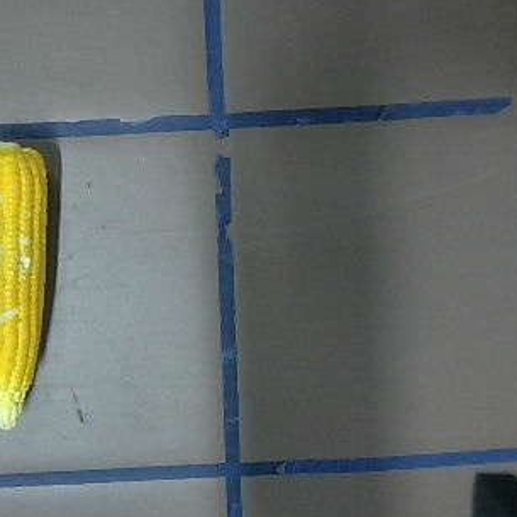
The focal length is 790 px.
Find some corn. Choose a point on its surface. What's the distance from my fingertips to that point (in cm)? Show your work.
Where the fingertips would meet: pixel (226, 496), depth: about 16.0 cm
Corn: pixel (4, 173), depth: about 45.8 cm
Forward = object depth - fingertip depth = 45.8 - 16.0 = 29.8 cm
Right of the fingertips: about -10.7 cm
Down from the fingertips: about -8.2 cm
Straight-line distance = sqrt(forward^2 + right^2 + down^2) = sqrt(29.8^2 + (-10.7)^2 + (-8.2)^2) = 32.7 cm
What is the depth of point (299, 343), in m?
0.519
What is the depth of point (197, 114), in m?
0.493
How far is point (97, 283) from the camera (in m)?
0.513
